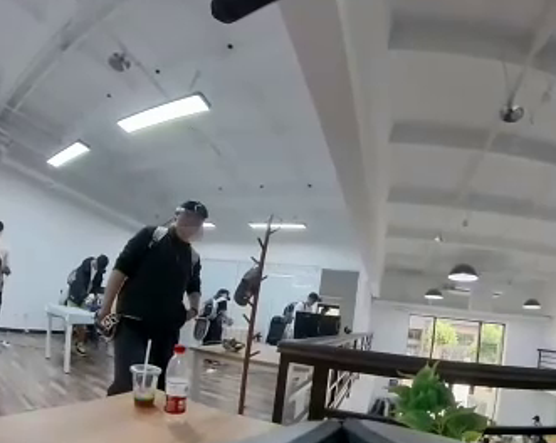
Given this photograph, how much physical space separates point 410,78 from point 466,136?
4.124ft

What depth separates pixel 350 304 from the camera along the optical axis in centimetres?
576.0

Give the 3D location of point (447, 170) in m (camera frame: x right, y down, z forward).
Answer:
(2.711, -1.003, 3.729)

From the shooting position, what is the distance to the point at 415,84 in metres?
2.69

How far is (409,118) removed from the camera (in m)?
3.19

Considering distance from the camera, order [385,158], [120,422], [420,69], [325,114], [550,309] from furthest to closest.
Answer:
[550,309] > [385,158] > [420,69] > [325,114] > [120,422]

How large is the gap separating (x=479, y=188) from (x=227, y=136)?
444.2 centimetres

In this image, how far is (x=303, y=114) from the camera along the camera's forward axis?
365.3 centimetres

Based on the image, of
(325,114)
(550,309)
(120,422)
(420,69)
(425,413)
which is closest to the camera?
(425,413)

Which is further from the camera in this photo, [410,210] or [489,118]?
[410,210]

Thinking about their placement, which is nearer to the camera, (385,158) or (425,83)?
(425,83)

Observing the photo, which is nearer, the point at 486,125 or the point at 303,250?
the point at 486,125

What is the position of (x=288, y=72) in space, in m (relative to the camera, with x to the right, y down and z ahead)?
(0.059, -1.779, 3.048)

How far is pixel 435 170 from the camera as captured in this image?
383.1cm

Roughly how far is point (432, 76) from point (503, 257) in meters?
5.72

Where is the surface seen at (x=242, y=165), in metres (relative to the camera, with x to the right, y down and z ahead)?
(-0.685, -1.090, 5.180)

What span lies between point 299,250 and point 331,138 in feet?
17.14

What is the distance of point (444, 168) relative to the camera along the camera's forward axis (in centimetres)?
371.9

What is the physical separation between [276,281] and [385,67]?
515.5cm

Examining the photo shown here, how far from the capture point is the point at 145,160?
5528mm

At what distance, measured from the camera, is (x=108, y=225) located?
21.681ft

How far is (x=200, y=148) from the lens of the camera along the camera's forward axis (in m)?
4.90

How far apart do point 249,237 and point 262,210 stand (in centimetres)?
80.5
